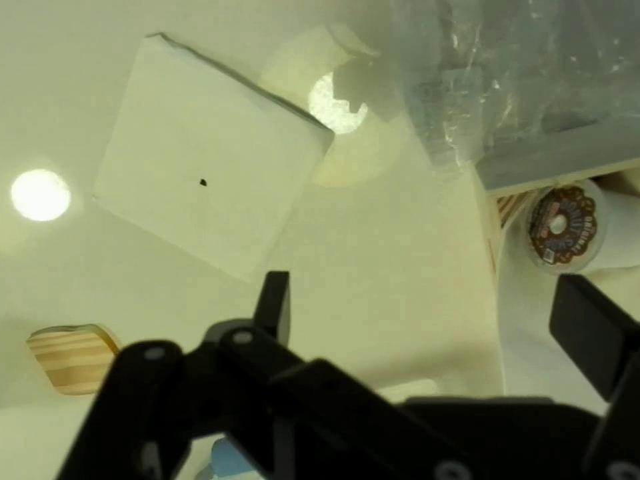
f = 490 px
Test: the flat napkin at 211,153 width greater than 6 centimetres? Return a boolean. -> true
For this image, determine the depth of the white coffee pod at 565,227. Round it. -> 23 centimetres
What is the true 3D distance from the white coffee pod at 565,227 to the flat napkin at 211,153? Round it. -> 20 centimetres
